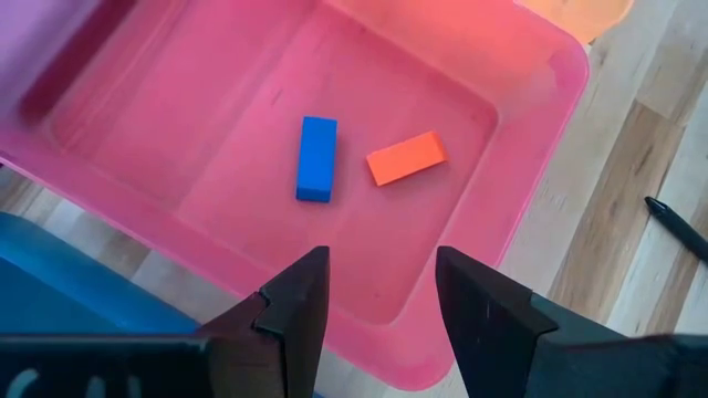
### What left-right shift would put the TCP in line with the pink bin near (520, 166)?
0.075 m right

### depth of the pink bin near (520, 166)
0.185 m

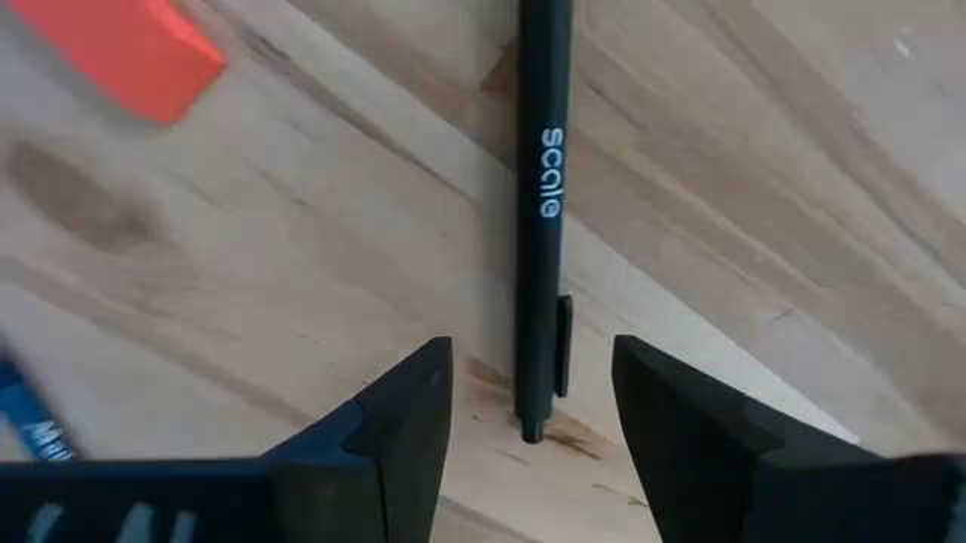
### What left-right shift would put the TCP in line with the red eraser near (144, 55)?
0.081 m left

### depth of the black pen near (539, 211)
0.103 m

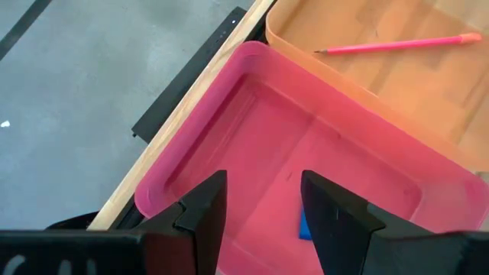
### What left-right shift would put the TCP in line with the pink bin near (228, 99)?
0.031 m left

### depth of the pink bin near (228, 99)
0.286 m

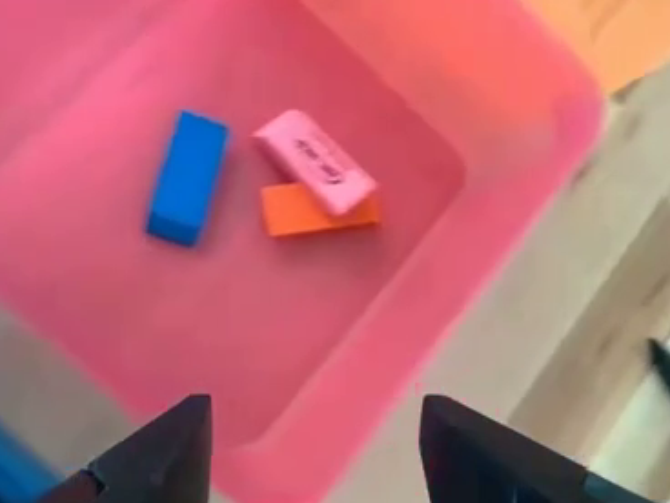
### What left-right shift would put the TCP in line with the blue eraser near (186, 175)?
0.044 m left

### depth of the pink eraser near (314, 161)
0.232 m

